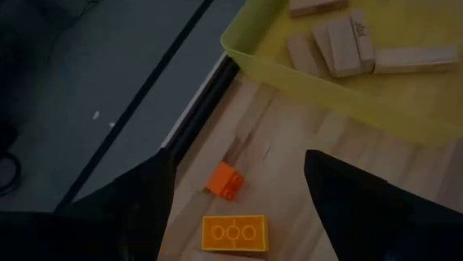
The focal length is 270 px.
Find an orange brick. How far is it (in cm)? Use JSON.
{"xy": [231, 232], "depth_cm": 26.0}
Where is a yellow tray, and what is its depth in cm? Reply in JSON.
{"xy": [418, 0], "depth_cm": 31.7}
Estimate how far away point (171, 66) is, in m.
1.66
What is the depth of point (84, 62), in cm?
201.1
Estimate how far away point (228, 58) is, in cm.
36.3
